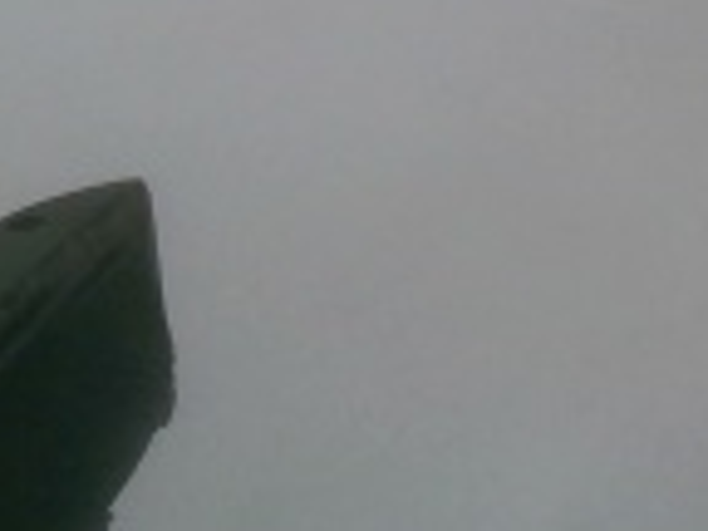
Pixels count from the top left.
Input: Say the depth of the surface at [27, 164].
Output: The depth is 26.0 cm.
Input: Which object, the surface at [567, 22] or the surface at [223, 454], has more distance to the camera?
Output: That's the surface at [567, 22].
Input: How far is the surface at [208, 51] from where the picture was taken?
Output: 30.5 cm from the camera.
